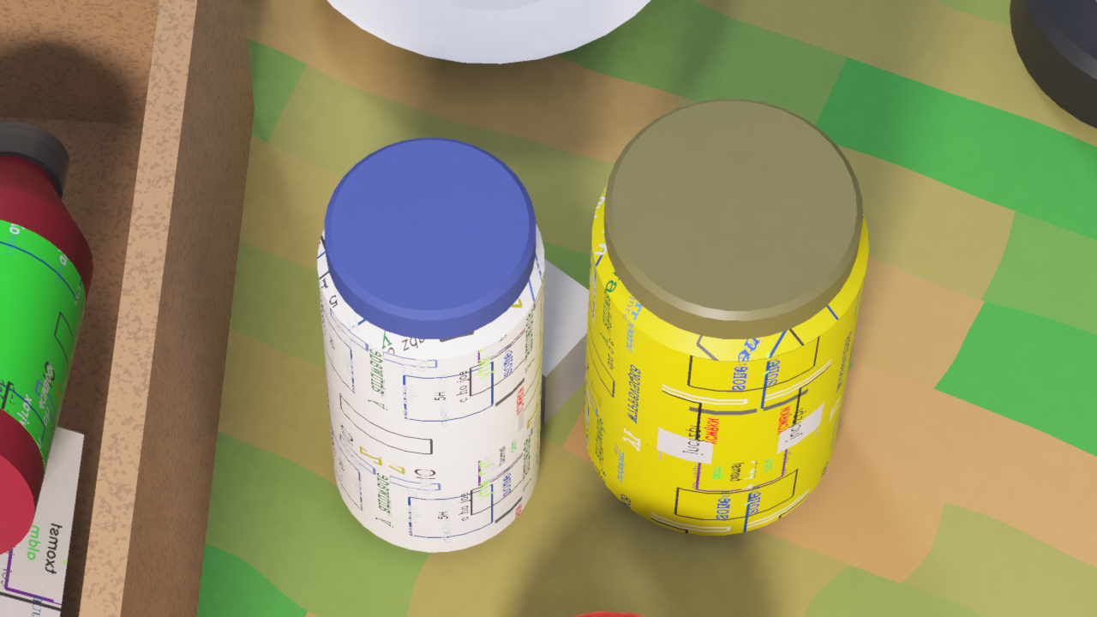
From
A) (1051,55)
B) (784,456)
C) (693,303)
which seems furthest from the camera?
(1051,55)

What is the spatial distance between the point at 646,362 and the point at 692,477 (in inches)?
2.47

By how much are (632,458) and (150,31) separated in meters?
0.209

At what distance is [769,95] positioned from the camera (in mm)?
1234

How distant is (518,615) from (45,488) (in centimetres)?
15.4

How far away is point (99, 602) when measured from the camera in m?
0.954

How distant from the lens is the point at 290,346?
1185 mm

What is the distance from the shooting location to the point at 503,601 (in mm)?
1142

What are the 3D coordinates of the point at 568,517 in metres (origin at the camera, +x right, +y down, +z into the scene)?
(0.006, 0.066, 1.156)

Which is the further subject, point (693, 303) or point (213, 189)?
point (213, 189)

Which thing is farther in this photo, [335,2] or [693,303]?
[335,2]

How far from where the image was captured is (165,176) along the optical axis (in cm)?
101.7

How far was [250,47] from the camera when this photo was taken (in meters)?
1.240

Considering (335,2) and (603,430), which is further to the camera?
(335,2)

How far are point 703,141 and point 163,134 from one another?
0.156 meters

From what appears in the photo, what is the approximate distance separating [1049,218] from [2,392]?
37.0 centimetres

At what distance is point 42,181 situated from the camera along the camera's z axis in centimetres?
110.2

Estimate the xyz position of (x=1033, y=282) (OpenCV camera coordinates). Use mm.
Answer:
(158, -9, 1200)

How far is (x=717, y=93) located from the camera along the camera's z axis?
1.234 m

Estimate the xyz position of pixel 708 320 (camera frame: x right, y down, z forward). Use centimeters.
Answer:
(4.5, 0.3, 103.4)

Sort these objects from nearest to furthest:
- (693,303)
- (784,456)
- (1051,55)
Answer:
(693,303) < (784,456) < (1051,55)

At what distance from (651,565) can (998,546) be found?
109 millimetres

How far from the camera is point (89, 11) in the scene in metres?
1.164
